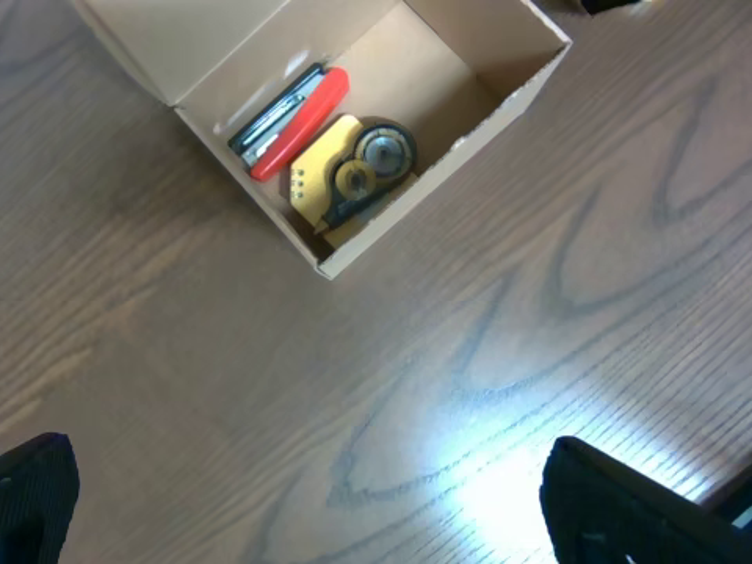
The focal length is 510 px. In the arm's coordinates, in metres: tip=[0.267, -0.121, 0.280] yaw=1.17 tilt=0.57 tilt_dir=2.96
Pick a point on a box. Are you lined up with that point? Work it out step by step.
Box: at (448, 61)
Spot straight below the gripper: (357, 366)
Offset right in the image ≈ 0.071 m
Offset up in the image ≈ 0.230 m
Image right, in the arm's axes = (cos(yaw), sin(yaw)) = (cos(1.17), sin(1.17)) = (0.390, 0.921)
Image up, in the arm's axes = (-sin(yaw), cos(yaw)) = (-0.921, 0.390)
Move = offset right · image right + offset up · image up = 0.071 · (0.390, 0.921) + 0.230 · (-0.921, 0.390) = (-0.184, 0.155) m
Goal = tip + move = (0.267, -0.121) + (-0.184, 0.155) = (0.083, 0.034) m
Distance to move = √((-0.184)² + 0.155²) = 0.241 m
Lined up (within 0.02 m)? 0.241 ≥ 0.02, so no
